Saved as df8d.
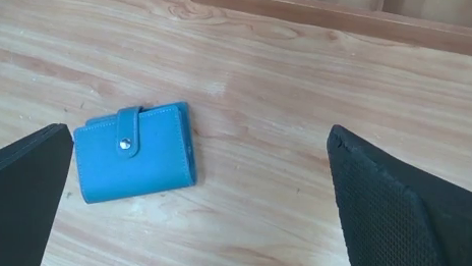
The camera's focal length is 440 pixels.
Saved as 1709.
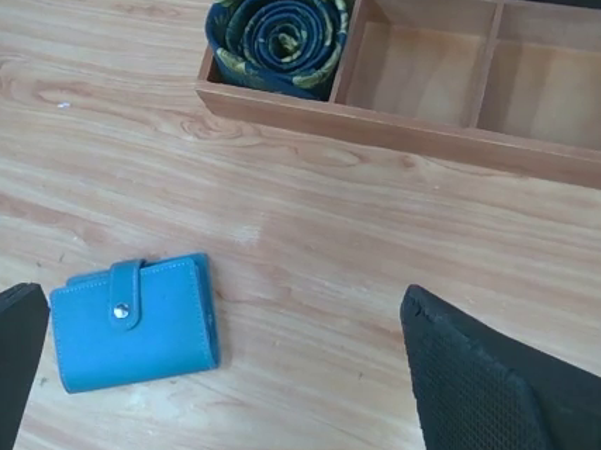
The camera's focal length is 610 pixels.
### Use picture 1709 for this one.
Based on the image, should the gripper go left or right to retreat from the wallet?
right

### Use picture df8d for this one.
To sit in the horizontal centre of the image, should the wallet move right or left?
right

